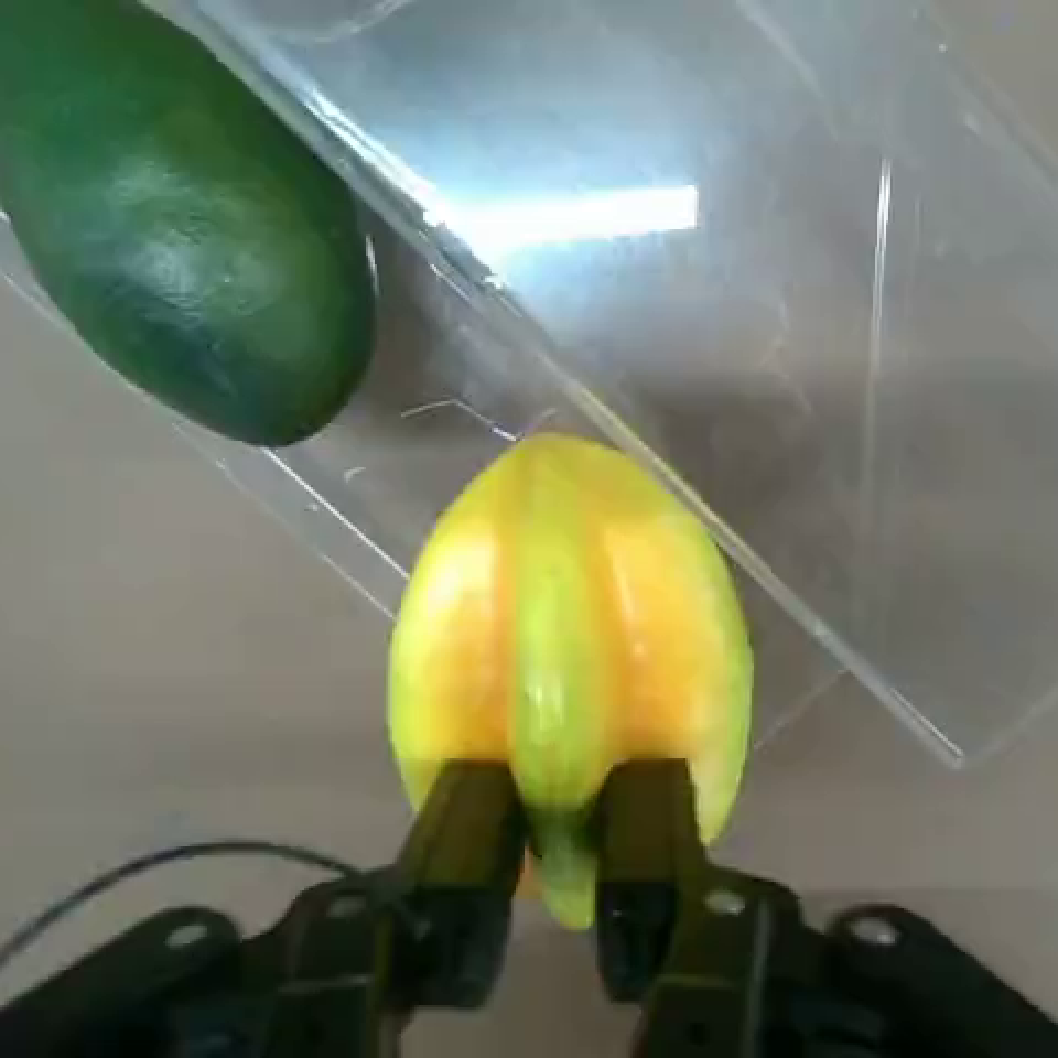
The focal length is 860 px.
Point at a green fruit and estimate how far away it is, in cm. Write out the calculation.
Pixel: (184, 230)
Opposite edges: (57, 303), (258, 102)
Size in pixels = sqrt((258 - 57)^2 + (303 - 102)^2) = 284 px
Actual size ≈ 5.1 cm
Depth = focal length * actual size / size in pixels = 860 * 5.1 / 284 = 15.4 cm
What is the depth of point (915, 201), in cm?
21.7
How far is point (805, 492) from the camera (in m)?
0.24
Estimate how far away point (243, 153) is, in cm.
14.8
